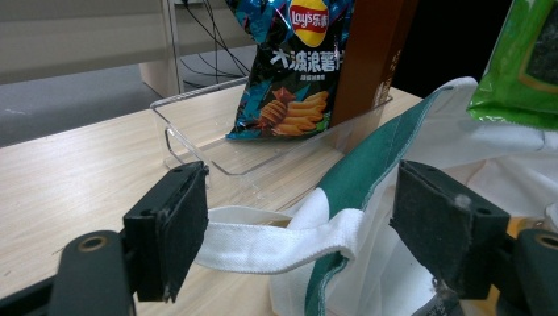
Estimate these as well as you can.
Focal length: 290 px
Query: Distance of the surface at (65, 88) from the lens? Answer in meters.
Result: 1.844
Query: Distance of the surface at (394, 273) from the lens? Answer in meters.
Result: 0.241
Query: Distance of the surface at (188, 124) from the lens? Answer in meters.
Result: 0.410
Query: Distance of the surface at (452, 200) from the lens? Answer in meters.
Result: 0.072
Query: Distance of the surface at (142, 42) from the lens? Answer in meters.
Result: 1.420
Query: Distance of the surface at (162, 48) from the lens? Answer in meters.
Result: 1.502
